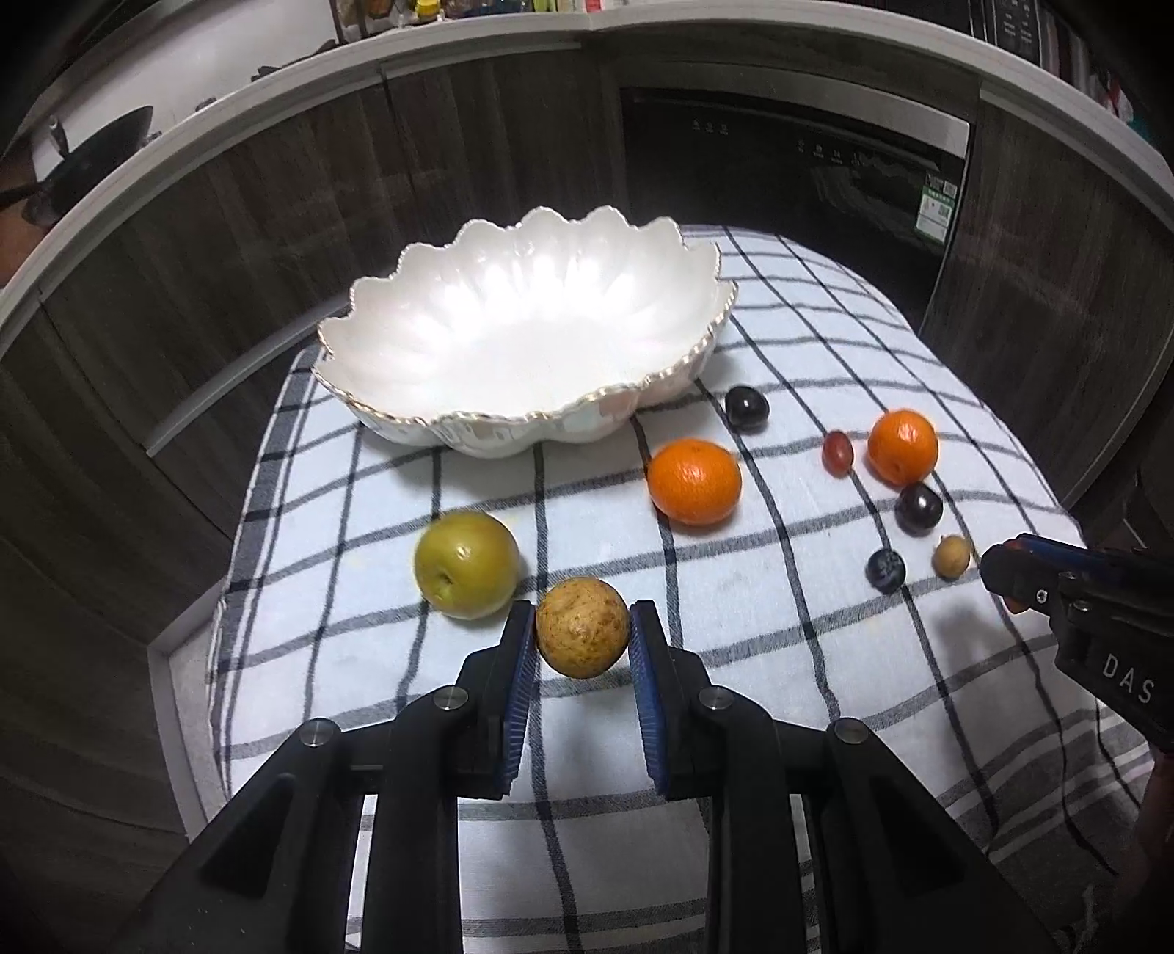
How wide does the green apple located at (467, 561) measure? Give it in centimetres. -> 4.6 cm.
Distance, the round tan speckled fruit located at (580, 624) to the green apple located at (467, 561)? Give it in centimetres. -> 8.6 cm.
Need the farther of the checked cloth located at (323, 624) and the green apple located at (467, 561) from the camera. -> The checked cloth.
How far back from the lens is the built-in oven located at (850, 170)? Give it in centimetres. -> 38.7 cm.
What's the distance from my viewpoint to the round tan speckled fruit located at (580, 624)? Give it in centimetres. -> 10.6 cm.
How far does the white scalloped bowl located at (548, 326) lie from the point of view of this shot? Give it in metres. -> 0.340 m.
